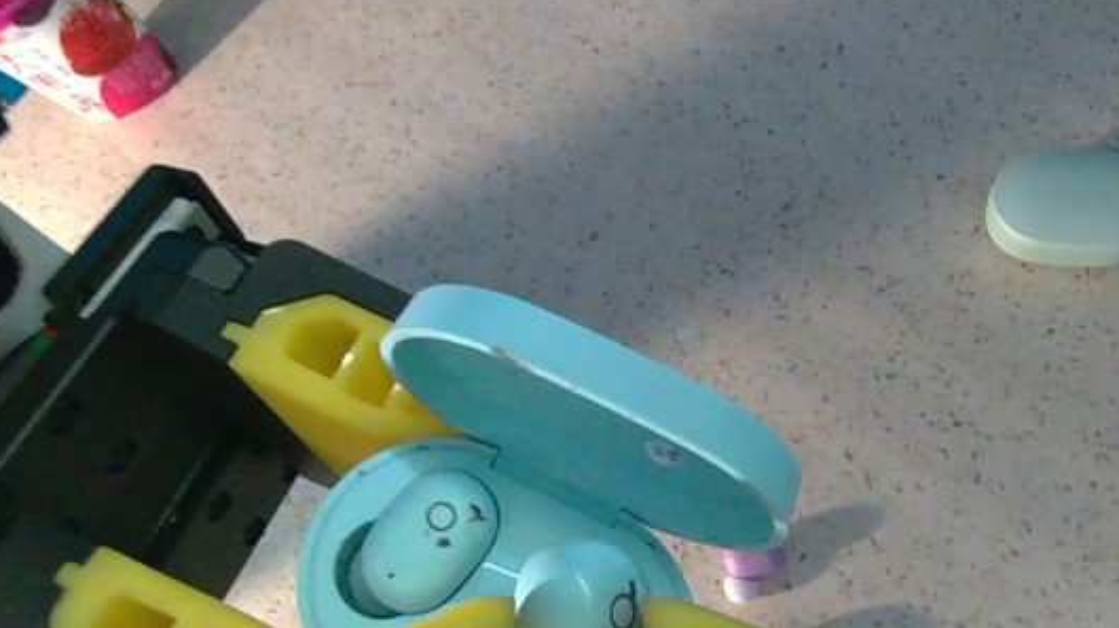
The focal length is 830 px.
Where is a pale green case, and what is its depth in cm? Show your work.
Pixel: (1077, 206)
Edge pixels: (1079, 149), (1079, 267)
Apparent size = 267 - 149 = 118 px
Actual size ≈ 4.4 cm
Distance = focal length · actual size / apparent size = 830 · 4.4 / 118 = 30.9 cm
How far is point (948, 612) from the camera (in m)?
0.284
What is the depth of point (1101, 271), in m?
0.311
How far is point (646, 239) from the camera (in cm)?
37.0
